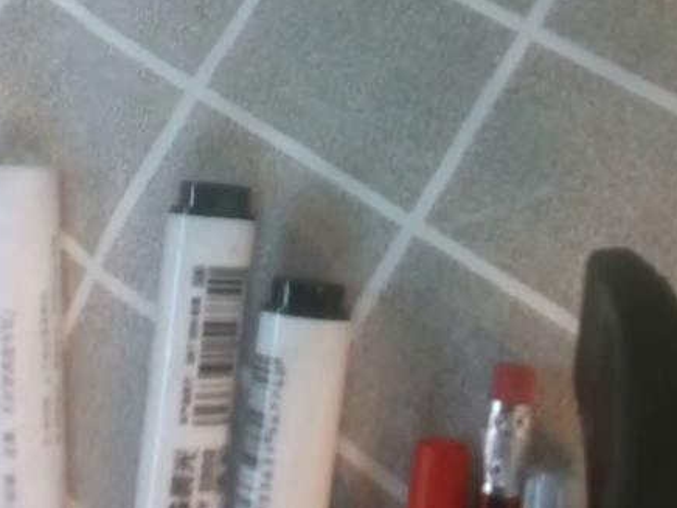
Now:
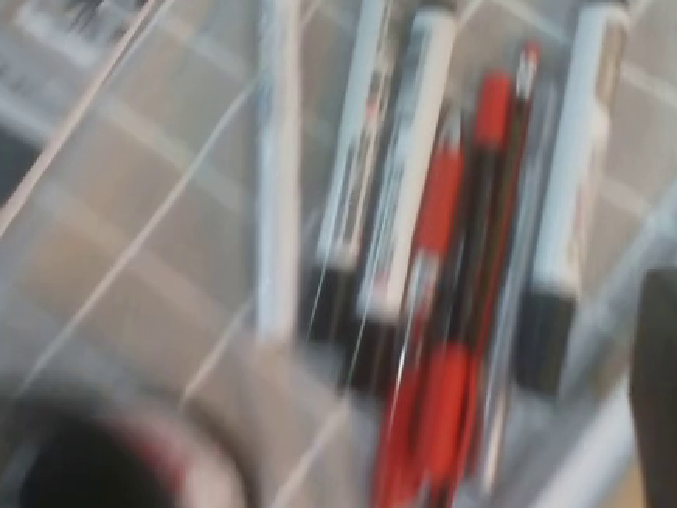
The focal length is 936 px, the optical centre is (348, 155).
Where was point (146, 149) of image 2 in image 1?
out of view
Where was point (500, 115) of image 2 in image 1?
out of view
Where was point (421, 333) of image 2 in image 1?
out of view
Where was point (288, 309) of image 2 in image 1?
out of view
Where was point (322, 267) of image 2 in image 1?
out of view
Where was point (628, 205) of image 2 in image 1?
out of view
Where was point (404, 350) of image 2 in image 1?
out of view
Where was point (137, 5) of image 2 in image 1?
out of view
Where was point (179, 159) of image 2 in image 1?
out of view
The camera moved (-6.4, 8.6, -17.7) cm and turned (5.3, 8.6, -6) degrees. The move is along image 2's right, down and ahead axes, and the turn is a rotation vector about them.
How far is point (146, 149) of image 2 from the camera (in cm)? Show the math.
In image 1: out of view, so can't triangulate
Estimated depth ≈ 33.9 cm
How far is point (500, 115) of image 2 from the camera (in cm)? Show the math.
In image 1: out of view, so can't triangulate
Estimated depth ≈ 31.9 cm
